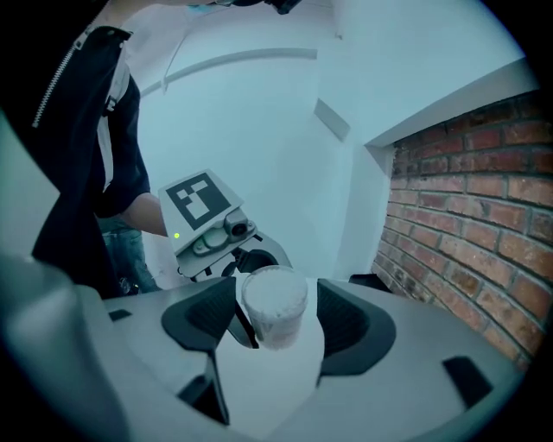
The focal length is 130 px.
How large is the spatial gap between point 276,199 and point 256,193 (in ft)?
0.391

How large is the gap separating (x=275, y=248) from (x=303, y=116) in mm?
752

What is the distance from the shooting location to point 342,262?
59.3 cm

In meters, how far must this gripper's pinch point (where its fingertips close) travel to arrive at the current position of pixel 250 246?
0.063

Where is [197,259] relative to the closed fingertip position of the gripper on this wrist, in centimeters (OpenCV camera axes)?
(-8.0, -0.7, 1.8)

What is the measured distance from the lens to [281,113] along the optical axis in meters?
0.615

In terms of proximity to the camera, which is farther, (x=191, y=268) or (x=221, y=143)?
(x=221, y=143)

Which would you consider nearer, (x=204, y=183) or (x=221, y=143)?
(x=204, y=183)

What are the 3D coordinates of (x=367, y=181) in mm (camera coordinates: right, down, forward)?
(405, -160, 501)

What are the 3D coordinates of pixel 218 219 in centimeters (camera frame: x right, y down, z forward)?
(-6.3, 0.3, 13.0)

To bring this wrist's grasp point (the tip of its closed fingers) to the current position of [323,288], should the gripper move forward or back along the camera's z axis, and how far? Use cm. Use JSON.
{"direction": "back", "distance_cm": 2.9}

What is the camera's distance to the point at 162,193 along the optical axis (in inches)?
4.21

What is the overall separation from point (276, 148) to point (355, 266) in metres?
0.754

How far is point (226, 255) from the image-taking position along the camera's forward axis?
0.464 ft

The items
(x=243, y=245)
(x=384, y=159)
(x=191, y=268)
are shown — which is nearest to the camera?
(x=191, y=268)

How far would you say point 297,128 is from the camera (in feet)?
2.043

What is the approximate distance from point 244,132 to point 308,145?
37.8 centimetres

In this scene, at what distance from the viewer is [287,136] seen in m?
0.640

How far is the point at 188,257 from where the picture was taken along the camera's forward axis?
12.1 cm

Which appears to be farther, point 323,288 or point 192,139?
point 192,139

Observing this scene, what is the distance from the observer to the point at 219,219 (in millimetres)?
131

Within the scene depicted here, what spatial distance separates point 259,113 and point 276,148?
24.8cm

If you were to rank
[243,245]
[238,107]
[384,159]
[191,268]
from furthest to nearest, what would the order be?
[238,107], [384,159], [243,245], [191,268]

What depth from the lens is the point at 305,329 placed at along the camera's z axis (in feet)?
1.048

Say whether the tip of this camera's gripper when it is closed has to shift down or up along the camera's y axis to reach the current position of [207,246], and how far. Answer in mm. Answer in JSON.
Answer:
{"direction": "up", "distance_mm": 21}

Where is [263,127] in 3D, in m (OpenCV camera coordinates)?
(-0.074, -0.508, 0.643)

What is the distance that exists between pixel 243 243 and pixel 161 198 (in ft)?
0.343
